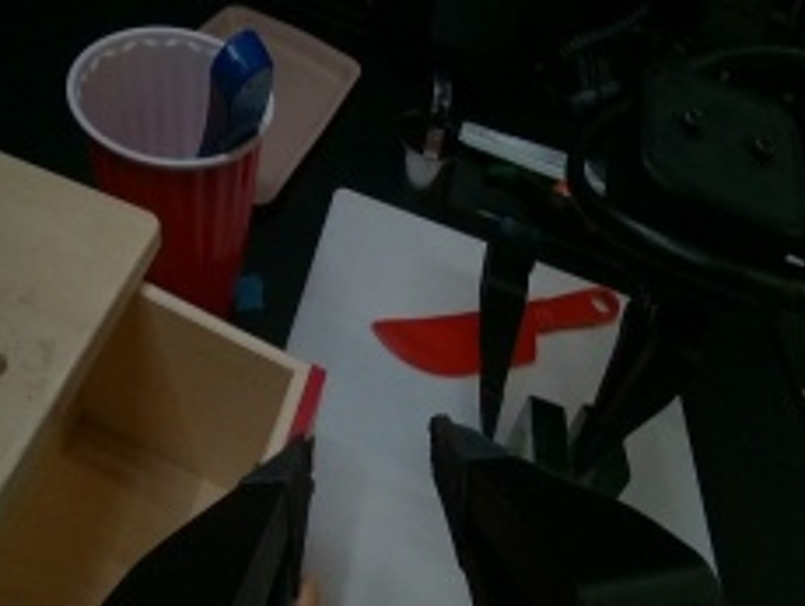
1. Reading this photo left to right like a line of text, which comes first, the blue knife at (239, 78) or the red toy knife at (453, 345)?
the blue knife
2. In image pixels, stepping by dx = x of the red toy knife at (453, 345) minus x of the blue knife at (239, 78) moves you which way, right or left?
right
